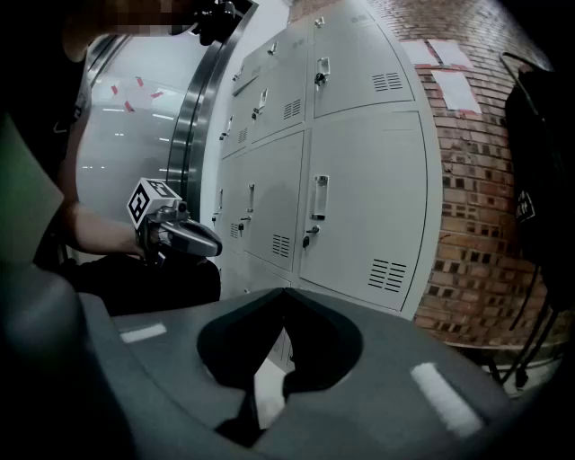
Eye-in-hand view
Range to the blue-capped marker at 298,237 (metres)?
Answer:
Not found.
Which of pixel 193,241 and pixel 411,211 is the camera farther from?
Answer:
pixel 411,211
Point to a door.
Answer:
359,207
Please tell me the depth of pixel 401,198 as seen from the camera. Measure in metres.
Answer:
0.226
